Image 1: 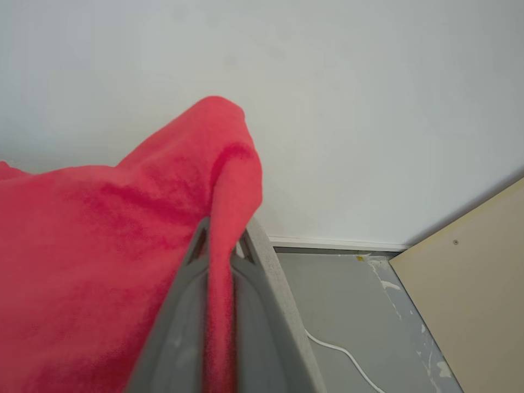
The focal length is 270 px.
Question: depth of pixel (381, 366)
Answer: About 606 mm.

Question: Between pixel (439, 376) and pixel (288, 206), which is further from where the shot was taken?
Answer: Pixel (439, 376).

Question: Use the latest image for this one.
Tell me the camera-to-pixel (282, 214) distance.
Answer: About 517 mm.

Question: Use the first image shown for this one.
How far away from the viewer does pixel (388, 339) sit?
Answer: About 669 mm.

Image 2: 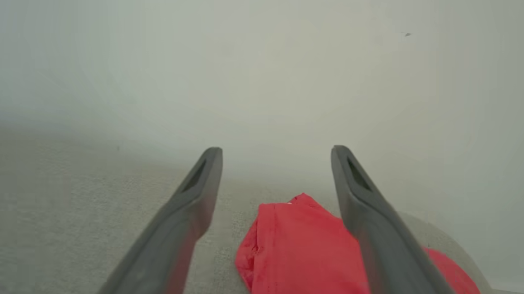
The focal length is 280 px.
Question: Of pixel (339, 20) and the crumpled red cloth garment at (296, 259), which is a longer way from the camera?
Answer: Pixel (339, 20).

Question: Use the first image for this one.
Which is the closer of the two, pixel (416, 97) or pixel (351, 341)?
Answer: Pixel (416, 97).

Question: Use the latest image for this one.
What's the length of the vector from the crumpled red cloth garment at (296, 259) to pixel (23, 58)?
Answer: About 493 mm.

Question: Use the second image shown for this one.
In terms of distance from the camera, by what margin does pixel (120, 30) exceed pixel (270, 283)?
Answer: About 204 mm.

